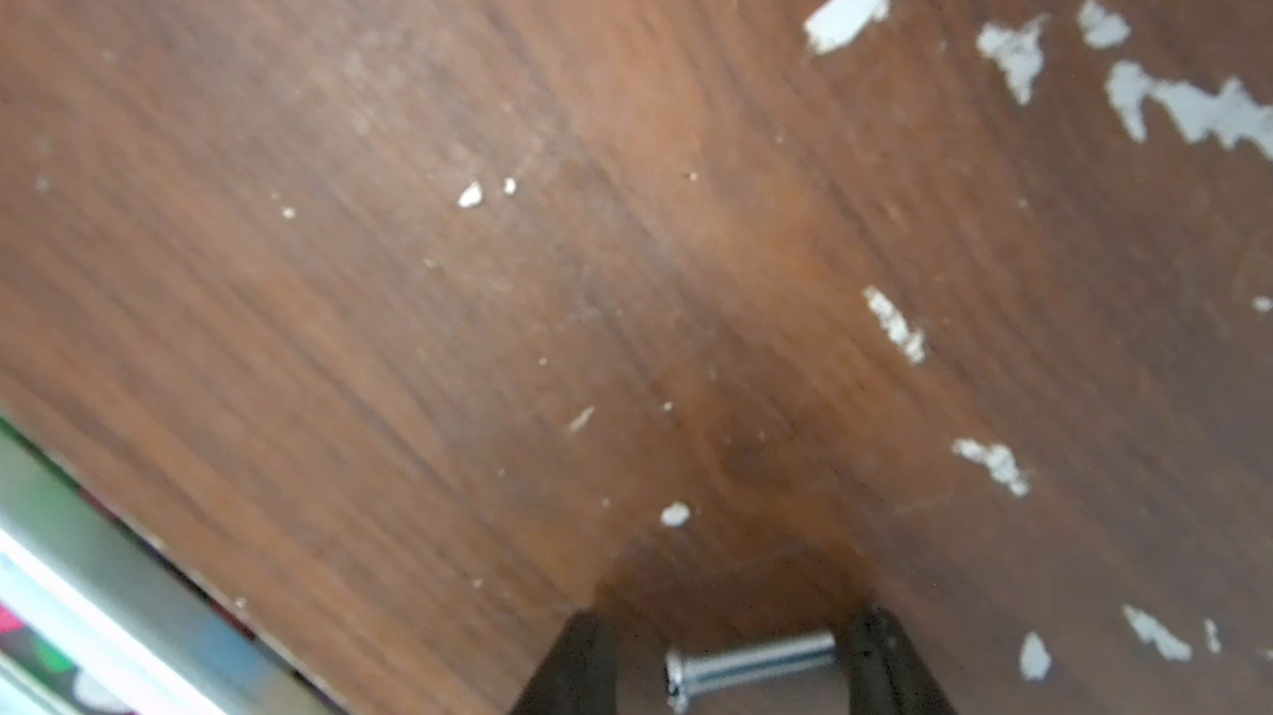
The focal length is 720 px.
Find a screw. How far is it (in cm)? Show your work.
Pixel: (800, 653)
Opposite edges: (666, 682), (834, 662)
Apparent size = sqrt((834 - 666)**2 + (682 - 662)**2) = 169 px
Real size ~ 2.3 cm
Depth = focal length * real size / apparent size = 720 * 2.3 / 169 = 9.8 cm
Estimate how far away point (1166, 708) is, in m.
0.097
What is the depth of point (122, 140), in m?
0.082
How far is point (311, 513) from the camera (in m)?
0.093
